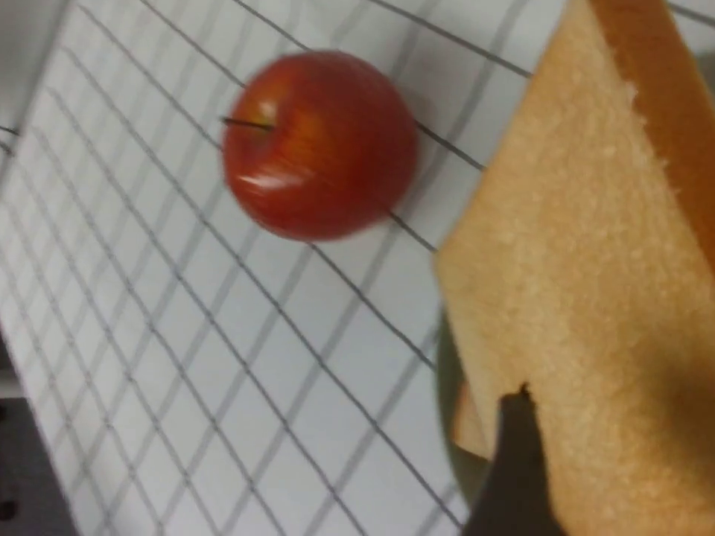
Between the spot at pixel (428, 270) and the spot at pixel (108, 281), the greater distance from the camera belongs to the spot at pixel (108, 281).
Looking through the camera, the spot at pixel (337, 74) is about 26 cm away.
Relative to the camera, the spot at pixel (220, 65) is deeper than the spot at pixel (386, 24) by 10 cm.
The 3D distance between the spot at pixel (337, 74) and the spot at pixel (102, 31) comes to 34 cm.
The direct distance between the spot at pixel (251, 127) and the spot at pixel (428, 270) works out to 9 cm.
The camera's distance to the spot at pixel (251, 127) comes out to 26 cm.
